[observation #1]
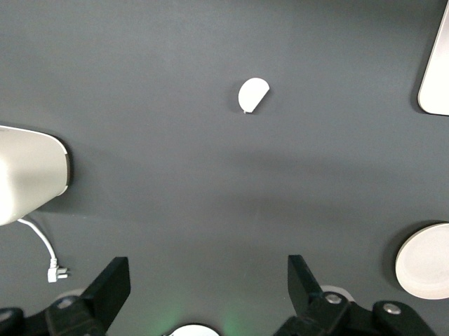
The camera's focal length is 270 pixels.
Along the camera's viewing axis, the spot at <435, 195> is 57 centimeters out.
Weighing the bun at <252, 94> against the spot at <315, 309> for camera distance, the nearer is the spot at <315, 309>.
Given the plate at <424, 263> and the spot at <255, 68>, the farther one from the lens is the plate at <424, 263>.
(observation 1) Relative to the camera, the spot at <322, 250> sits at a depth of 62 centimeters.
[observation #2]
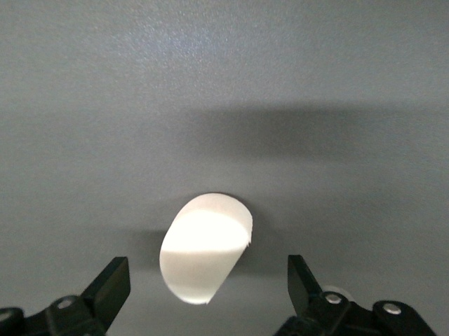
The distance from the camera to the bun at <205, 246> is 15 centimeters.
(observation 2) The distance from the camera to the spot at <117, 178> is 18 centimeters.
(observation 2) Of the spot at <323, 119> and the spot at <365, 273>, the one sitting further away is the spot at <365, 273>.
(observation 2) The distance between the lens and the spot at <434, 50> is 15 centimeters.
